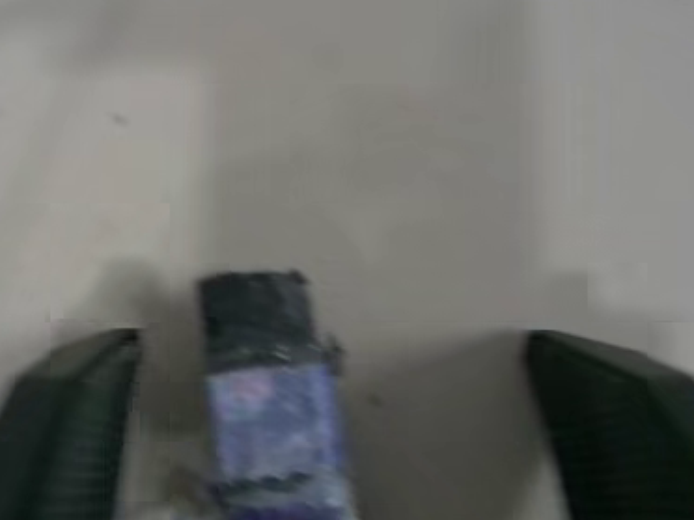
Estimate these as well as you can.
How much distance separates the camera from the point at <571, 174>, in millimeters? A rough figure will do. Answer: 115
Distance of the point at <571, 174> relative to the point at <510, 407>, in millimeters? A rough figure will do. Answer: 37
how about the point at <471, 373>, is it farther than 230 mm from the camera
Answer yes or no. Answer: no
How far is the point at <219, 163> from where the picture was taken, in millimeters? A rough figure will do. Answer: 111
From where this photo was taken, how far away is the point at <372, 312>, in millimeters? A rough figure will do. Answer: 108
Give me the range from the camera to the point at <131, 336>. [millimeters] A rough figure will do. Answer: 96
How far would I have to move to get from the point at <131, 336> to the point at <181, 297> in a straight line, in millimeters? A rough figure will do. Answer: 12
